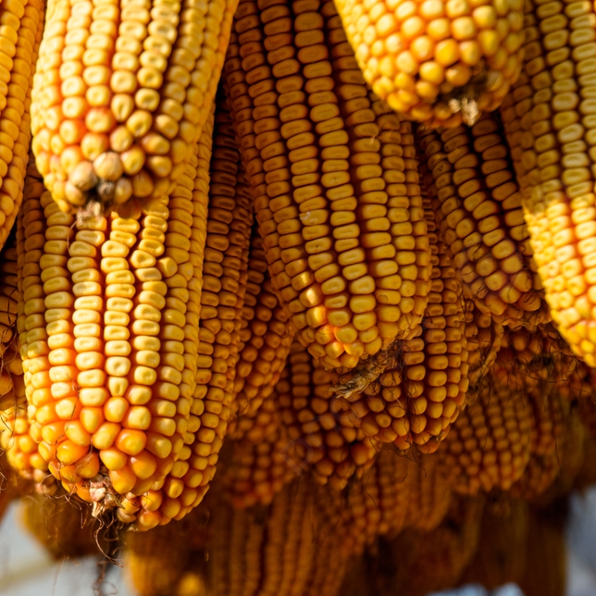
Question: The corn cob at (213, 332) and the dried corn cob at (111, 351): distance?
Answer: 0.050 m

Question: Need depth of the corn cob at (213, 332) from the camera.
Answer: 0.320 m

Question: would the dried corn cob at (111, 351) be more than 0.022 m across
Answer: yes

